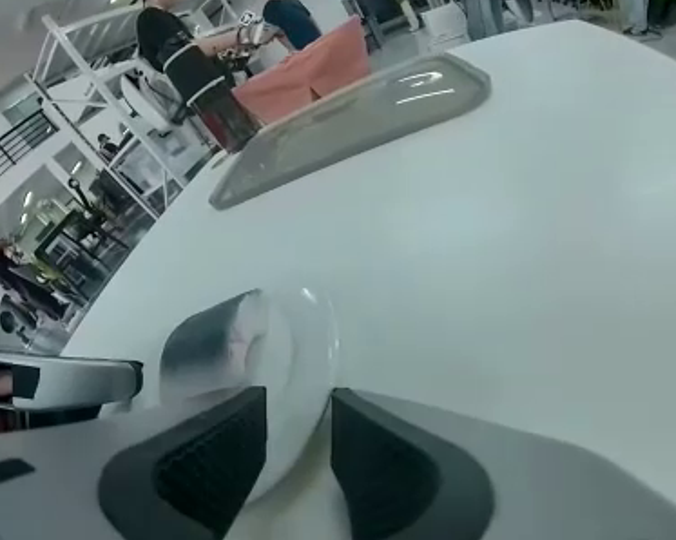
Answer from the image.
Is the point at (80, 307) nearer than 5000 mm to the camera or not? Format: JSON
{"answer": true}
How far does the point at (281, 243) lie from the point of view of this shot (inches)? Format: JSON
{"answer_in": 8.6}
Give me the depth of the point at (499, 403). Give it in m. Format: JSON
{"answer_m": 0.091}
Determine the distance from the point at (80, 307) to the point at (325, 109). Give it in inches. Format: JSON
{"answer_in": 124.8}
